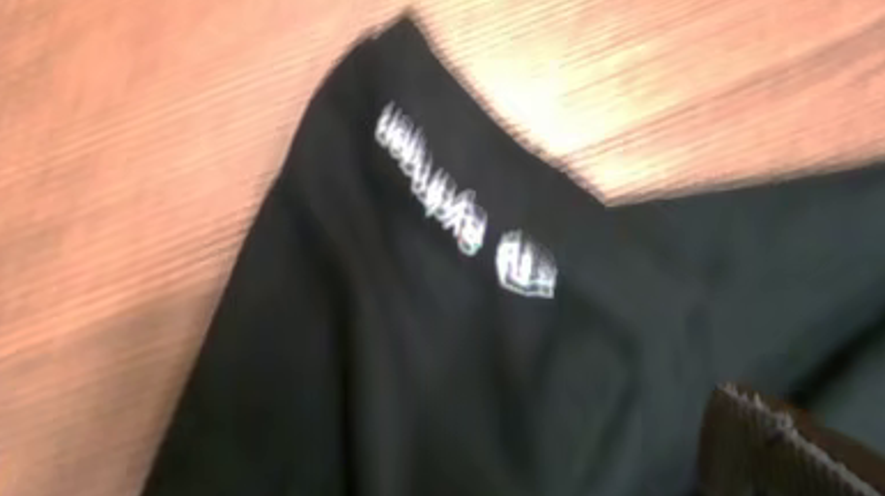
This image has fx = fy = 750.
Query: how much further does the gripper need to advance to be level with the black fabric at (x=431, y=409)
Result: 11.7 centimetres
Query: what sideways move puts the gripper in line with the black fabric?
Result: 2.8 centimetres right
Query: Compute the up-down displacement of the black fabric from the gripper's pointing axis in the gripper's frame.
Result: 12.1 centimetres down
